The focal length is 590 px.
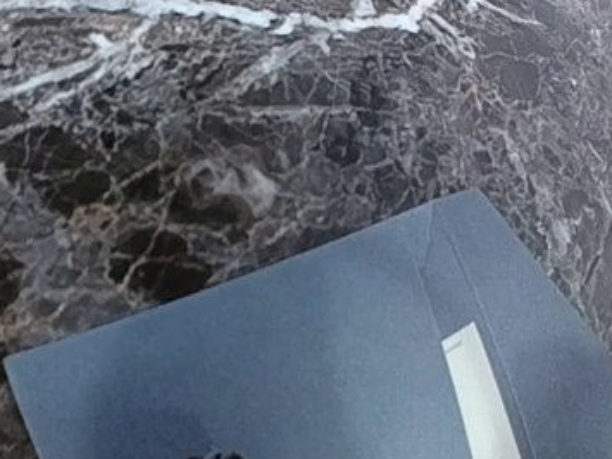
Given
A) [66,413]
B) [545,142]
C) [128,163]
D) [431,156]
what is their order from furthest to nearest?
[545,142] → [431,156] → [128,163] → [66,413]

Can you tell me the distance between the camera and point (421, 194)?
153mm

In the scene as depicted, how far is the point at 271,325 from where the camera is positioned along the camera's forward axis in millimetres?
118

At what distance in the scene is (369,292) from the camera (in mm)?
133

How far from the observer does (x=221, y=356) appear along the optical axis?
0.363 ft

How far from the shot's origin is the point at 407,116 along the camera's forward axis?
16.0 cm

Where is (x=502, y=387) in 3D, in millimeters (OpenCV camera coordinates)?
(52, 41, 146)

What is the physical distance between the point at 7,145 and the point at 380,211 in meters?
0.086

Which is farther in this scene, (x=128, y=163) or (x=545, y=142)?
(x=545, y=142)

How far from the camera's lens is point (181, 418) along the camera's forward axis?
103 mm

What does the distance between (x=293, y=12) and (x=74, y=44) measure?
0.203ft

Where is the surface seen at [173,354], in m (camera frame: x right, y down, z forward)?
(-0.024, 0.023, 0.106)

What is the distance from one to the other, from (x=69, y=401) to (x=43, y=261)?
0.084ft

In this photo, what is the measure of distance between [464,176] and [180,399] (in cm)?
10.2

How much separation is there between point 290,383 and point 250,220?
35mm

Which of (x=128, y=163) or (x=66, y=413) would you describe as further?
(x=128, y=163)

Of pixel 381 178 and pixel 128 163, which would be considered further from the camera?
pixel 381 178

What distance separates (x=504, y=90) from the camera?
0.191 metres

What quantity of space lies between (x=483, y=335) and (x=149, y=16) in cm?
11.4

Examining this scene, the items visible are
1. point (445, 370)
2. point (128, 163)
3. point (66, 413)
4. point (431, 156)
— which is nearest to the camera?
point (66, 413)

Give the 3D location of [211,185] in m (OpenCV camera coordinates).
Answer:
(-0.020, -0.009, 0.122)

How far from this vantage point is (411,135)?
0.520 feet

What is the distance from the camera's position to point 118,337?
102mm
